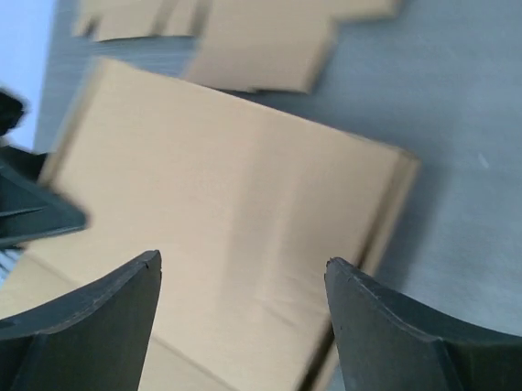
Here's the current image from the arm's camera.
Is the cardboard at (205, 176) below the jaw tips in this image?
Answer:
No
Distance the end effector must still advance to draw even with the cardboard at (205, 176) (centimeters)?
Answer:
Roughly 10.8 cm
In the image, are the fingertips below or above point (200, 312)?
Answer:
Above
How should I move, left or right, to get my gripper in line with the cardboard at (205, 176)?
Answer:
Left
